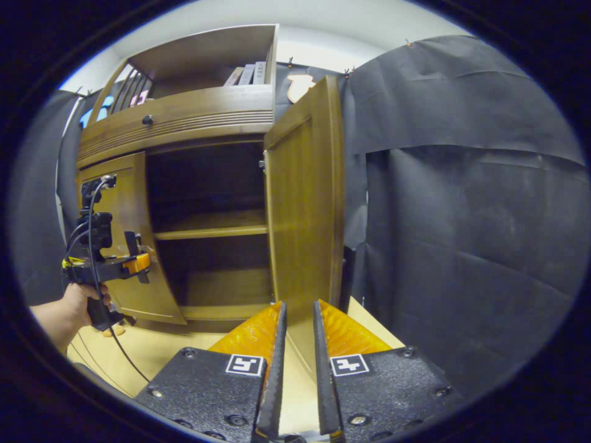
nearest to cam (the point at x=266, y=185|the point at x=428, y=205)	The point at x=266, y=185
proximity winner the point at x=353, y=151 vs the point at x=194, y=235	The point at x=194, y=235
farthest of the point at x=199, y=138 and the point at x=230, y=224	The point at x=230, y=224
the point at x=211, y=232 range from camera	15.2 inches
